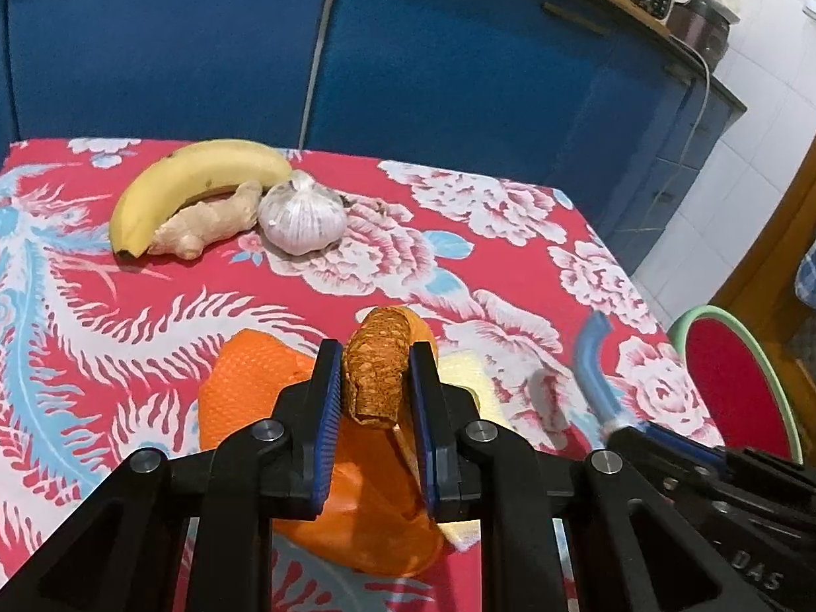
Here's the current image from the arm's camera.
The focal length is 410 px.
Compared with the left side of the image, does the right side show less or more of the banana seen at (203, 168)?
Less

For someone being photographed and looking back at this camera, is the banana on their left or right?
Right

